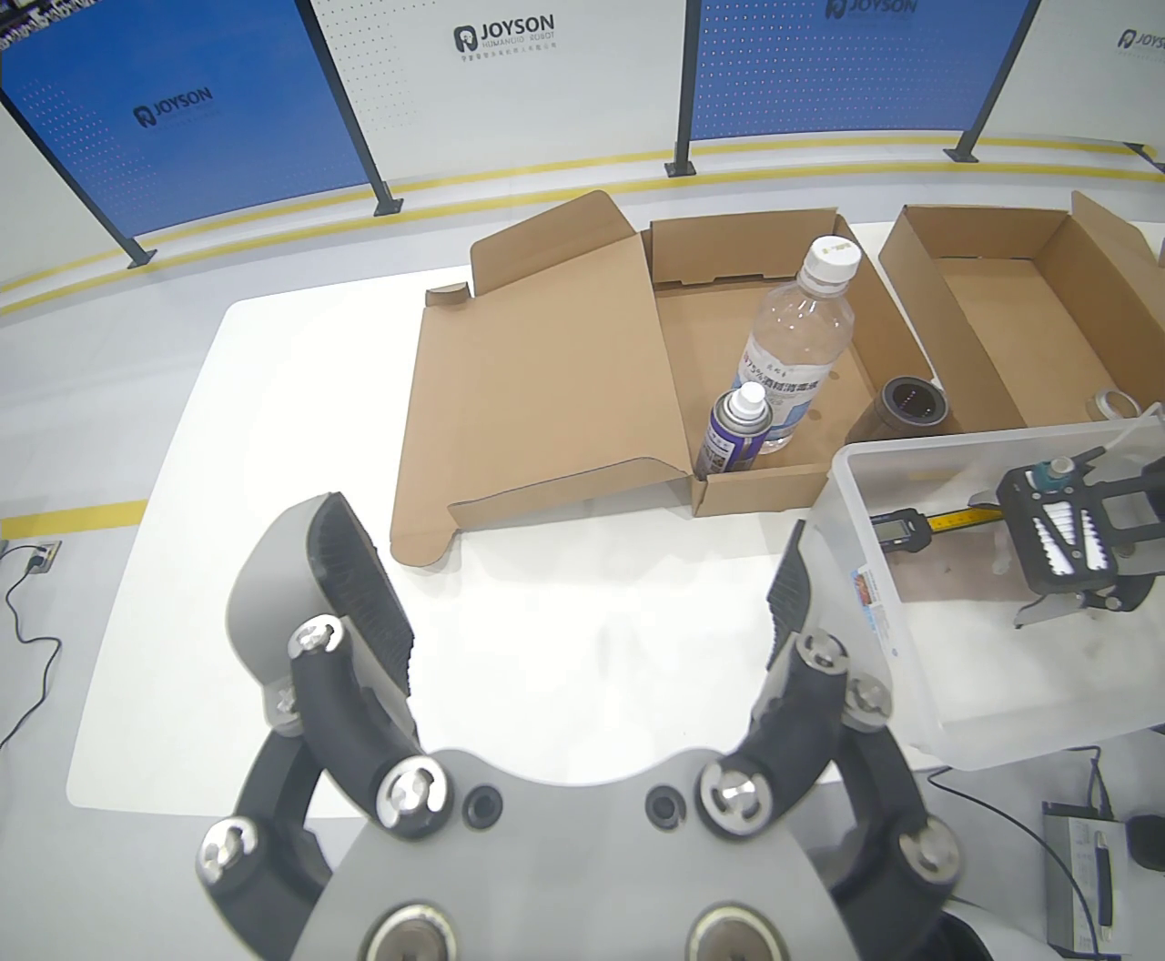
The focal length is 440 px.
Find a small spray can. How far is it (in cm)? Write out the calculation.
Location: (742, 415)
Endpoints: (709, 425), (763, 441)
Apparent span = √((763 − 709)² + (441 − 425)²) = 56 px
True span ≈ 4.0 cm
Distance = focal length × true span ÷ apparent span = 440 × 4.0 ÷ 56 = 31.4 cm
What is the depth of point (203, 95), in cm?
169.4
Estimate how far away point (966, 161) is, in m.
1.972
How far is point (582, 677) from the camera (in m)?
0.333
